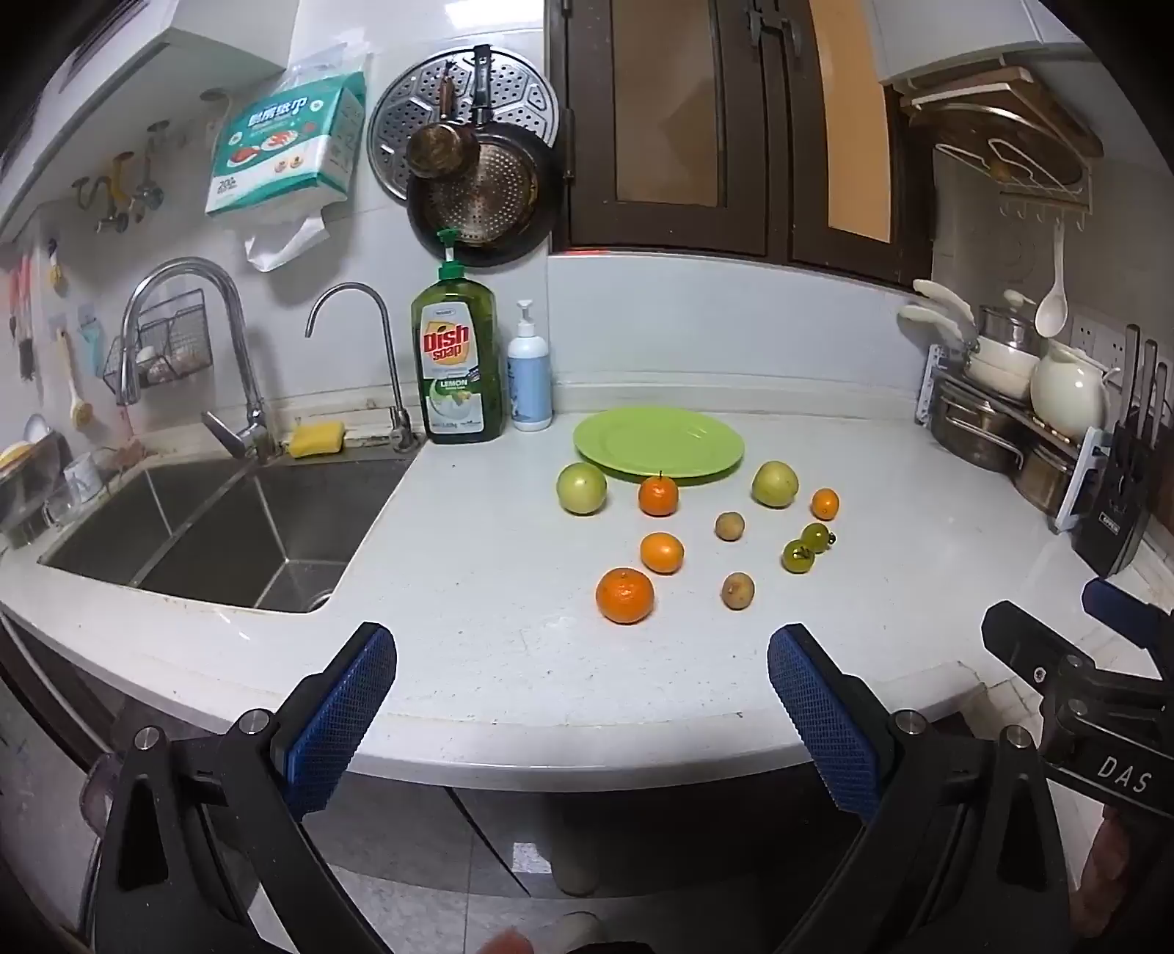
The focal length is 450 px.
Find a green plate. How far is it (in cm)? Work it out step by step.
Pixel: (642, 442)
Edges: (574, 434), (743, 449)
Size in pixels = sqrt((743 - 574)^2 + (449 - 434)^2) = 170 px
Real size ≈ 21.9 cm
Depth = focal length * real size / size in pixels = 450 * 21.9 / 170 = 58.0 cm
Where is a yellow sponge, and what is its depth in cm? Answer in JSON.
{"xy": [312, 439], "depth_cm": 62.8}
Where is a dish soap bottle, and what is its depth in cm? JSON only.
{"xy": [454, 316], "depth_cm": 51.7}
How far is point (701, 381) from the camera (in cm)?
69.5
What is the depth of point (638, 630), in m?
0.316
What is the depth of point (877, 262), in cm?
63.4
